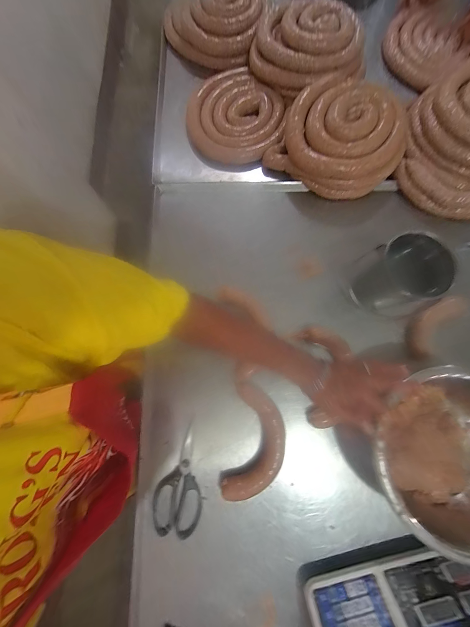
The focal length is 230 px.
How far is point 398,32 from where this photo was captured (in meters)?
0.701

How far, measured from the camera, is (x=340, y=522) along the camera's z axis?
1.484 feet

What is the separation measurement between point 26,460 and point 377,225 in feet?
2.422

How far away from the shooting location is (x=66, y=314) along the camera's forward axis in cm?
19.7

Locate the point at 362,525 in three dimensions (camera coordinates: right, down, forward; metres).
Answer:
(0.248, 0.413, 0.446)

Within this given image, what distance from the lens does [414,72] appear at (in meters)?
0.686

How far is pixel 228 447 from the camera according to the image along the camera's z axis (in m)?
0.479

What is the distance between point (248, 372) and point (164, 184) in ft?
1.710

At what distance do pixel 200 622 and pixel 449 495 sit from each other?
1.658 ft

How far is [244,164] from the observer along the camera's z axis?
0.623 meters

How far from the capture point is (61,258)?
0.193 m

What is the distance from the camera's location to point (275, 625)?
1.338 feet

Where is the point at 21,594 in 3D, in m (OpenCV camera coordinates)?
(-0.162, 0.213, 0.174)

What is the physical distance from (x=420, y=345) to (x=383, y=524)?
1.203 ft

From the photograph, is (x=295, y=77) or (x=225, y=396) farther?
(x=295, y=77)

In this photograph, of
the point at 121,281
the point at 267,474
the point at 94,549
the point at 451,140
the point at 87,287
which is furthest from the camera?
the point at 94,549

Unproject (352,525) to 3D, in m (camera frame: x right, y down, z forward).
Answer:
(0.229, 0.412, 0.446)

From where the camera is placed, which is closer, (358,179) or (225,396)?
(225,396)

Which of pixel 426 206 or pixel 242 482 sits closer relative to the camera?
pixel 242 482

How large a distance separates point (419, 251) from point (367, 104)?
37.3 centimetres

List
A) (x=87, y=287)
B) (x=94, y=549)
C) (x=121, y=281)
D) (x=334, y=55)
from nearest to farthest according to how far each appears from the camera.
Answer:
1. (x=87, y=287)
2. (x=121, y=281)
3. (x=334, y=55)
4. (x=94, y=549)

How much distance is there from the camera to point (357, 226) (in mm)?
580

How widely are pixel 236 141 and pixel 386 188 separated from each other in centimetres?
41.3
